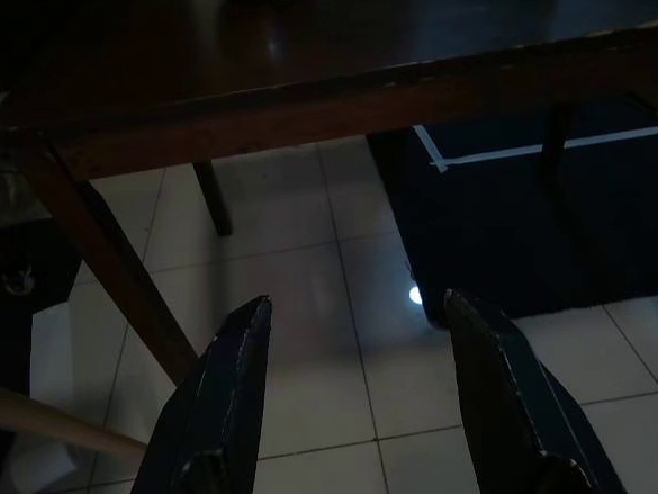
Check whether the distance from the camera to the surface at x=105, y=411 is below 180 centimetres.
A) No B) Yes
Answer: B
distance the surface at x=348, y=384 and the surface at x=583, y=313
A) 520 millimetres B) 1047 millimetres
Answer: A
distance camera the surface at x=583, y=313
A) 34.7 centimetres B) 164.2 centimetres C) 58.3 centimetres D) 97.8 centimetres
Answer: D
